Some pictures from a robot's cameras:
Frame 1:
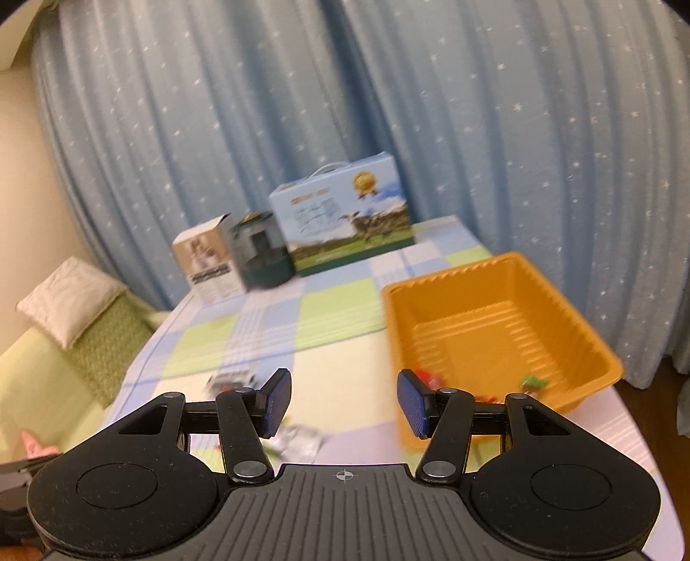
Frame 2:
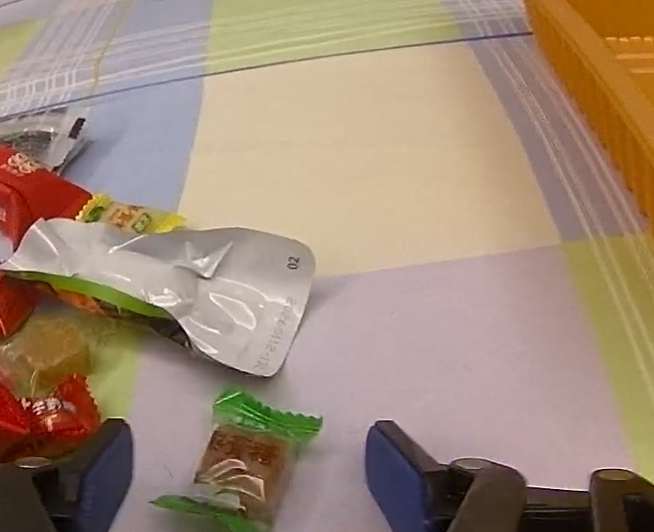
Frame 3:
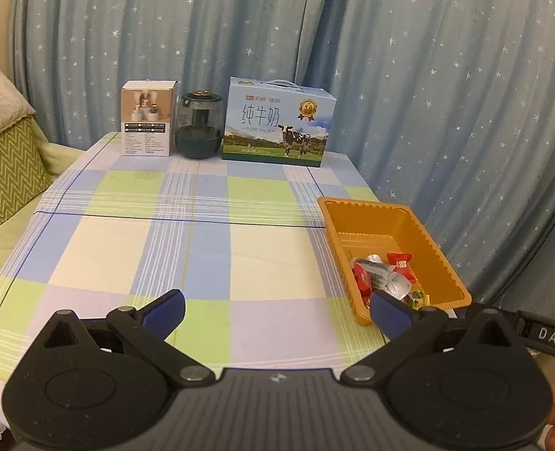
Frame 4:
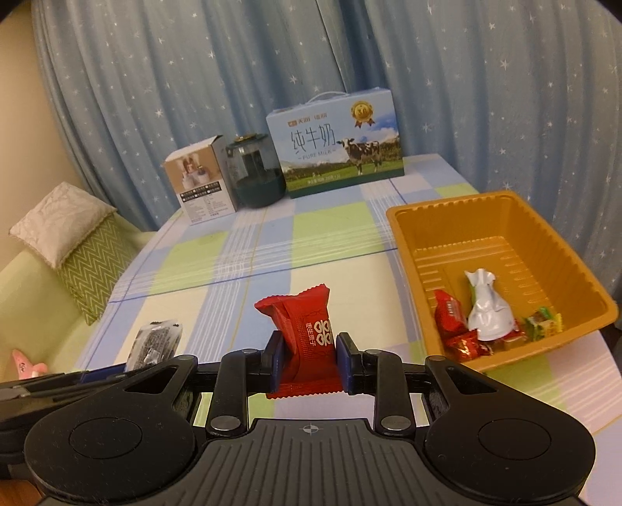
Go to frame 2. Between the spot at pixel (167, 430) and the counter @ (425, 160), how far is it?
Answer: roughly 152 mm
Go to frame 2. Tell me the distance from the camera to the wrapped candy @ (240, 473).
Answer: Close to 159 mm.
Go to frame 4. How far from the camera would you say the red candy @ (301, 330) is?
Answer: 134 mm from the camera.
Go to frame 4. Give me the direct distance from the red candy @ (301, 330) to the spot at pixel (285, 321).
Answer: Roughly 9 mm.
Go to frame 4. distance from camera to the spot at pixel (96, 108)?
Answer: It's roughly 961 mm from the lens.
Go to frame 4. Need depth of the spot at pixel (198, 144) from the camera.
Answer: That's 630 mm.
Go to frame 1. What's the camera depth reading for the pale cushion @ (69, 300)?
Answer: 987 mm.
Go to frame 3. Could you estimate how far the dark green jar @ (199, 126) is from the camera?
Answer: About 650 mm from the camera.
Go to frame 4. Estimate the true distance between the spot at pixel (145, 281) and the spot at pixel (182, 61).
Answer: I'd say 775 mm.
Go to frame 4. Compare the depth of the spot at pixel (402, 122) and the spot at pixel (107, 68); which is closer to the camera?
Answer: Should be the spot at pixel (402, 122).
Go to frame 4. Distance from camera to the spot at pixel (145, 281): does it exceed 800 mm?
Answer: No.
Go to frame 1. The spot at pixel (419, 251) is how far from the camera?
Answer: I'd say 667 mm.
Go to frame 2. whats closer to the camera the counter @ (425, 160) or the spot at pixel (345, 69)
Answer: The counter @ (425, 160) is closer to the camera.
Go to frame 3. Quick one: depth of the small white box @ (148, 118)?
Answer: Maybe 613 mm.
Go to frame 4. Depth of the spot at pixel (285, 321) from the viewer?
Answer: Estimated at 136 mm.
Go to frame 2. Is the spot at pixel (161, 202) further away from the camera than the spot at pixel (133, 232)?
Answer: Yes.
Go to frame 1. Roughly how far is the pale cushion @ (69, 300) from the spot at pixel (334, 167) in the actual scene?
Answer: About 1197 mm, straight-line.
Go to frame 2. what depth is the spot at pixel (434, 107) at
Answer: 299 mm from the camera.
